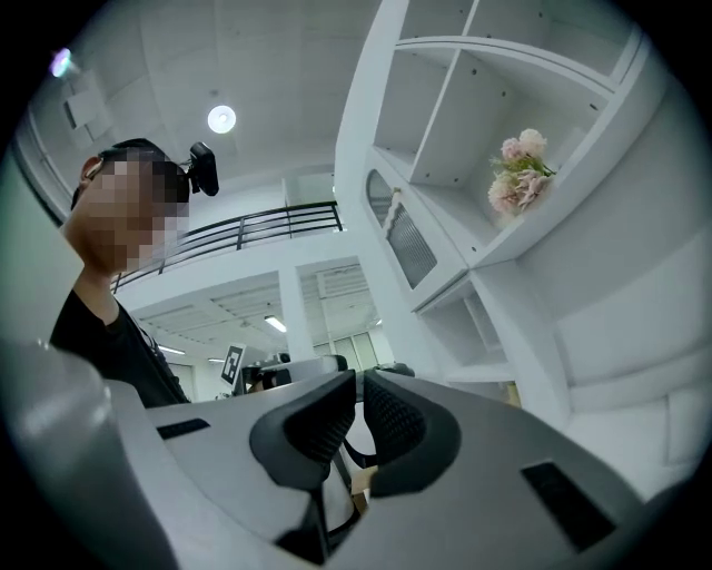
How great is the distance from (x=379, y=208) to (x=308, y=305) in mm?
2981

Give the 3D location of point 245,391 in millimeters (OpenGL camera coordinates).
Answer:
(-137, -129, -161)

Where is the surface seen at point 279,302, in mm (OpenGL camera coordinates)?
(-1582, -347, -3189)

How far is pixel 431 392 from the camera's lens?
71 mm

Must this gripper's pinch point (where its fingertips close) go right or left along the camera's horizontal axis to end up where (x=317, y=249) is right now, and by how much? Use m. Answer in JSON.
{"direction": "left", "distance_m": 0.527}

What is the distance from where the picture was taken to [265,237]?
241.1cm

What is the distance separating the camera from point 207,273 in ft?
5.896

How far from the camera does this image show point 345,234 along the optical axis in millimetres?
2315

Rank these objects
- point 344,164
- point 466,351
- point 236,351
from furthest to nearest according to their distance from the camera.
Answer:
point 344,164, point 466,351, point 236,351

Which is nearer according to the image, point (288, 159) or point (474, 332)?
point (474, 332)

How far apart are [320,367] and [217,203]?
4684 millimetres

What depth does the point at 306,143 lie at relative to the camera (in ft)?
9.772

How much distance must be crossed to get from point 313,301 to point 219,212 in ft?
9.435

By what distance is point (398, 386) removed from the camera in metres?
0.080

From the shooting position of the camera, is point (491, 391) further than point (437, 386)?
Yes

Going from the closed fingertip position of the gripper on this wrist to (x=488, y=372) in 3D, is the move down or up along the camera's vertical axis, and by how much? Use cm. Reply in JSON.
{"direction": "down", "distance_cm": 17.0}

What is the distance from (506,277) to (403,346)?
1213mm

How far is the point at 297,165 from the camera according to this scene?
3.257 m

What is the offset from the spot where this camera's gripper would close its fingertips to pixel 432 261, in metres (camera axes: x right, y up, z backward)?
(0.216, 0.121, -0.345)

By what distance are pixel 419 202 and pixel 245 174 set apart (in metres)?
4.378

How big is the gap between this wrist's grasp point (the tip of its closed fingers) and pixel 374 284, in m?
1.803

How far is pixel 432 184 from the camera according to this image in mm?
482

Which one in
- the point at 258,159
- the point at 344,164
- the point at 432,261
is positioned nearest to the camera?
the point at 432,261

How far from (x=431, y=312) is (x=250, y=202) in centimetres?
410.4

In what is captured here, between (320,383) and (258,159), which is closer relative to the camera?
(320,383)

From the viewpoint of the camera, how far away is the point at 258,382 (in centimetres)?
17.7

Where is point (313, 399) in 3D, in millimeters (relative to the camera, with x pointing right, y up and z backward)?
(-21, -54, -69)
